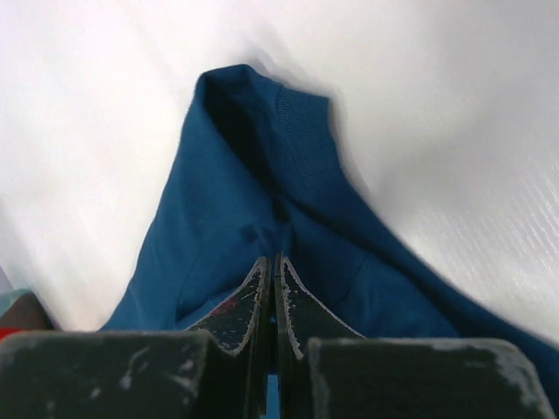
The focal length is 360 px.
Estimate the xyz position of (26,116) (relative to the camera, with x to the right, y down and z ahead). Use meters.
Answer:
(-0.284, -0.104, 0.405)

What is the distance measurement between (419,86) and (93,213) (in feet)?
1.14

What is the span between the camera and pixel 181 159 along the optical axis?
7.63 inches

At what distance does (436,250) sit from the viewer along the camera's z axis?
15.5 centimetres

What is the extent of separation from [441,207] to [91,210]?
13.77 inches

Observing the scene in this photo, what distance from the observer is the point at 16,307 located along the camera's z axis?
2.204 ft

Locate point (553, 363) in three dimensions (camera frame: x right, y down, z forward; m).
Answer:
(0.107, 0.060, 0.136)

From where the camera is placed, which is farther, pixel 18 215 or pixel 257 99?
pixel 18 215

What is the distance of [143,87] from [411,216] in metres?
0.20

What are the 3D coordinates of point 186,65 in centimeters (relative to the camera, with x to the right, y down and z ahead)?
(-5.5, -8.4, 21.3)

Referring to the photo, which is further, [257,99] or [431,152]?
[257,99]

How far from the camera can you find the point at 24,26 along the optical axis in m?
0.33

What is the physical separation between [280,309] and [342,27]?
0.387 ft

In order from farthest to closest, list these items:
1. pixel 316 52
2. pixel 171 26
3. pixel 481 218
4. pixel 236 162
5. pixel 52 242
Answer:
pixel 52 242, pixel 171 26, pixel 236 162, pixel 316 52, pixel 481 218

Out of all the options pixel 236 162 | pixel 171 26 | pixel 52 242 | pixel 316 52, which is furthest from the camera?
pixel 52 242

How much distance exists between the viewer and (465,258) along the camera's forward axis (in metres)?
0.15

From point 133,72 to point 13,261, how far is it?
681mm

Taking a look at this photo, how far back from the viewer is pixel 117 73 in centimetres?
26.1

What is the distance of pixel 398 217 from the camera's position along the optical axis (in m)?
0.16

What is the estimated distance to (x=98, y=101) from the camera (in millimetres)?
291

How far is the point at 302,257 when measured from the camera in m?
0.20

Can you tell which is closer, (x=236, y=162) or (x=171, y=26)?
(x=236, y=162)

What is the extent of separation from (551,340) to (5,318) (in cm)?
80.4
